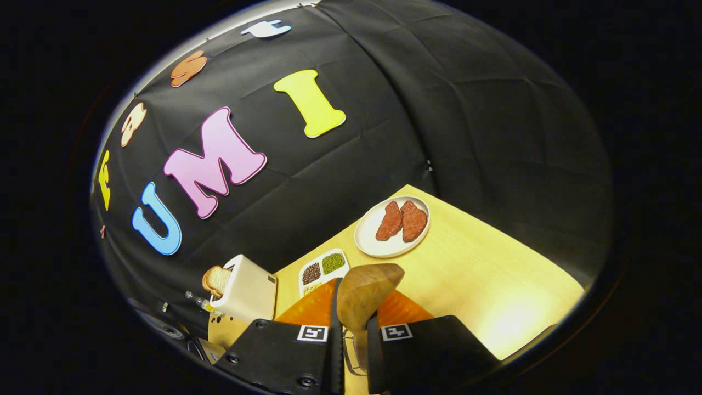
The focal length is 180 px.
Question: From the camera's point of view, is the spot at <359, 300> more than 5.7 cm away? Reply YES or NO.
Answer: YES

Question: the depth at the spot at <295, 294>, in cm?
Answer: 41.4 cm

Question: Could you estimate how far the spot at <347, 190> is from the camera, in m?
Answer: 0.681 m

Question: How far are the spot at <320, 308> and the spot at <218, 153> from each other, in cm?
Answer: 62.7 cm

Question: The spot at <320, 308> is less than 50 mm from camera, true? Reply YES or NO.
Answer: NO

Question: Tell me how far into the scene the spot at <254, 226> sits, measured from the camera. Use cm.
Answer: 57.0 cm

